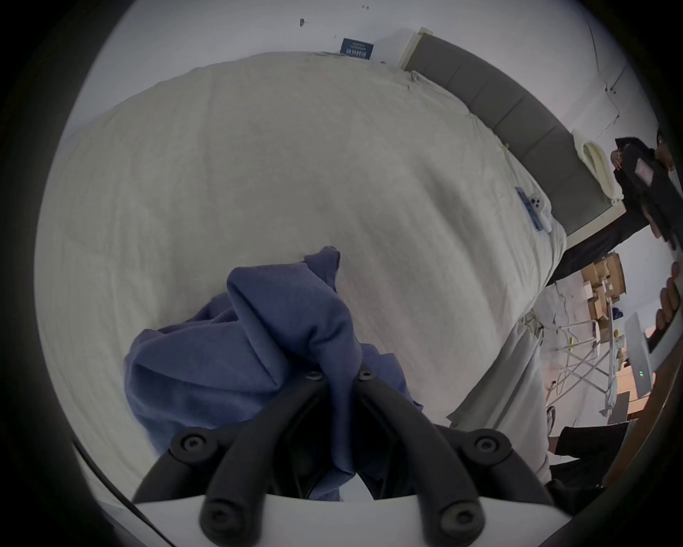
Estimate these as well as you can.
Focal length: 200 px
how far away is the spot at x=324, y=193 from the camera in this shot
Roughly 22.7 cm.
Tell me how far into the scene the spot at x=375, y=324 sits, measured from the camera.
19.1 cm or so.
Distance of the spot at x=462, y=418 from camera < 11 cm?
Nope
From the camera, how far is the spot at x=405, y=266?
It's roughly 22.4 cm from the lens.
Identify the one closer to the camera: the spot at x=496, y=413 or the spot at x=199, y=282.
It looks like the spot at x=199, y=282 is nearer.
For this image, determine the depth of the spot at x=468, y=372.
About 20.7 cm from the camera.
